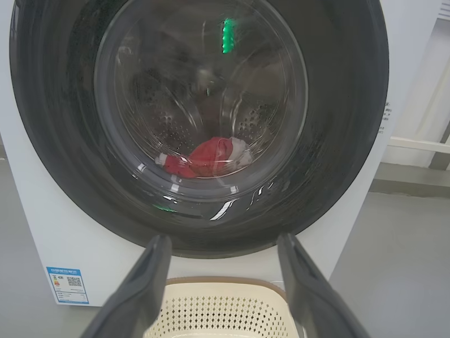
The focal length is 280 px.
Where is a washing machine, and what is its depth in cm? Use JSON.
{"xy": [197, 112], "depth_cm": 45.5}
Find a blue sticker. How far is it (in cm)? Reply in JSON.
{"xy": [66, 279], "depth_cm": 53.2}
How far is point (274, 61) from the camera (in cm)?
36.8
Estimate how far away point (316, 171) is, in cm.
38.4
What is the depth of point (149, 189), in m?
0.436
